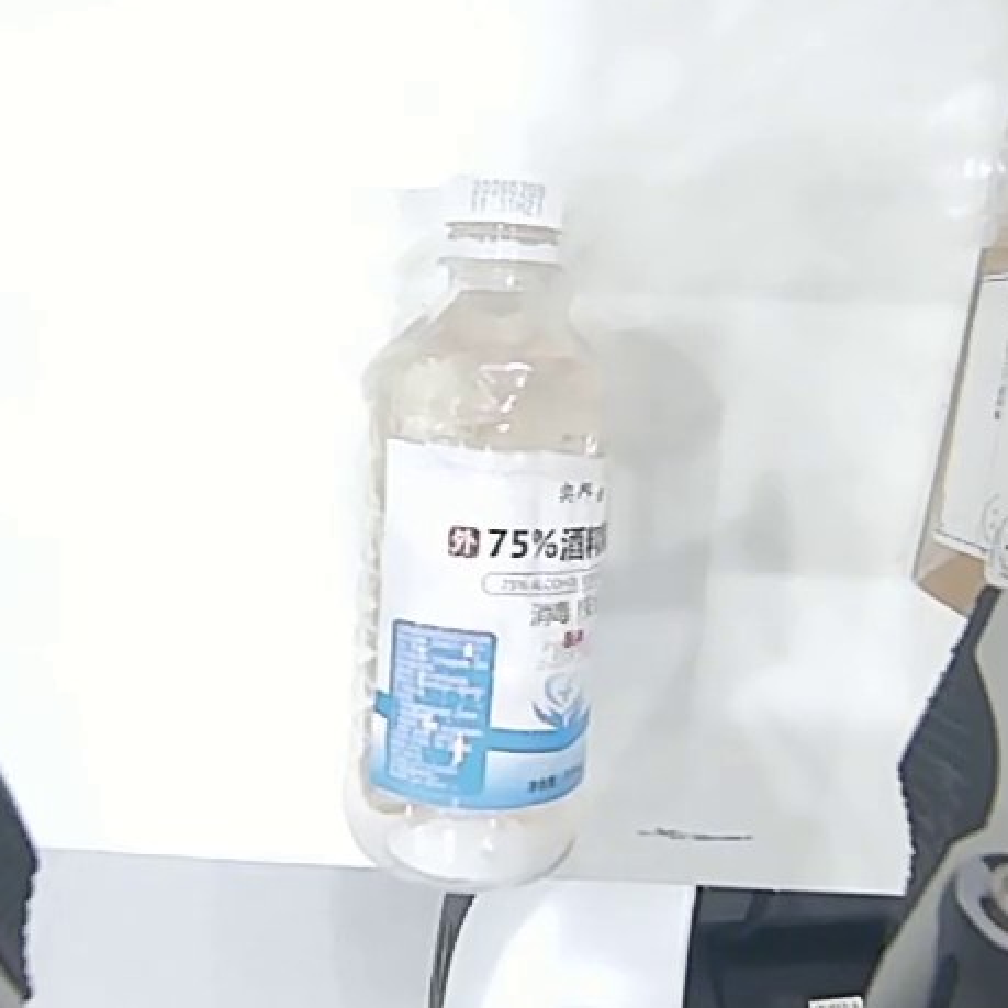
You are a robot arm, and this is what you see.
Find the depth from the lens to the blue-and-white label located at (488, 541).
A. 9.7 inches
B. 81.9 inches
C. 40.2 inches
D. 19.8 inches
A.
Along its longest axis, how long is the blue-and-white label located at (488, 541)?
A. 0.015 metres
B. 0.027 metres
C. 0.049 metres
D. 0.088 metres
D.
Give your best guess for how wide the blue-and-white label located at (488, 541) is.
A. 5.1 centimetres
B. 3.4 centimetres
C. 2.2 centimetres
A.
